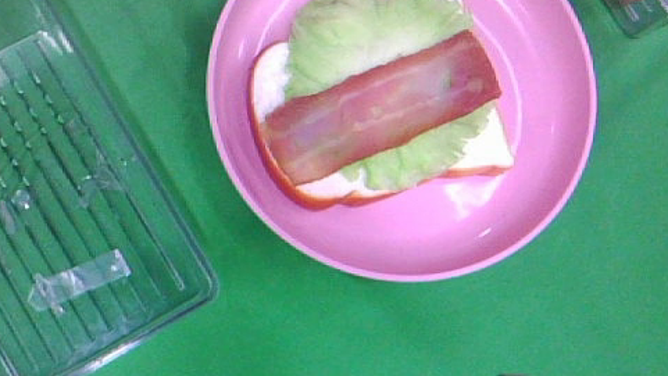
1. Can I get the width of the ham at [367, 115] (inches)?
1.7 in
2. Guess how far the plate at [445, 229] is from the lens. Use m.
0.385 m
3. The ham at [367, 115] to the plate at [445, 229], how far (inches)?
3.1 in
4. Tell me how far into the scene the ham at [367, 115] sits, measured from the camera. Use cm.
36.3 cm
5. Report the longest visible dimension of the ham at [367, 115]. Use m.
0.127 m
